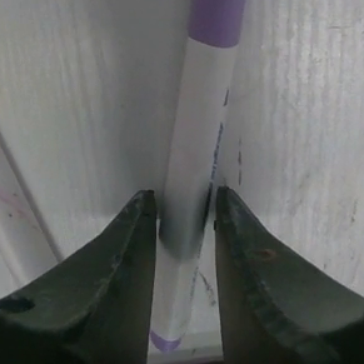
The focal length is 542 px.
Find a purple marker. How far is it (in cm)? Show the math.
Position in the image: (211, 68)
Edges: (174, 123), (222, 131)
Size in pixels = √((222 − 174)² + (131 − 123)²) = 49 px
Physical size ≈ 1.3 cm
Depth = focal length × physical size ÷ size in pixels = 542 × 1.3 ÷ 49 = 14.4 cm
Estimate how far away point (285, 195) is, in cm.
15.1
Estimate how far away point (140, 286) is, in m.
0.087
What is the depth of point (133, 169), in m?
0.148
